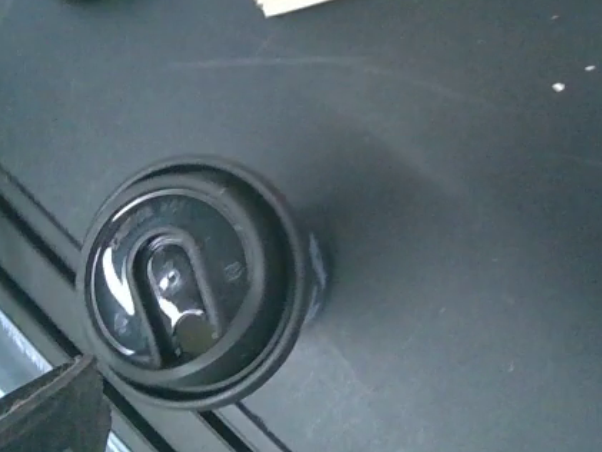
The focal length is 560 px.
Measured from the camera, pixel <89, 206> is 330 millimetres away.
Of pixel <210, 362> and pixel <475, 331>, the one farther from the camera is pixel <475, 331>.
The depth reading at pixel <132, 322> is 195 millimetres.
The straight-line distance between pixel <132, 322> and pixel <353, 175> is 138 millimetres.
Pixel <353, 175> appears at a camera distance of 288 millimetres.
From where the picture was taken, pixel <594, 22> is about 259 millimetres away.
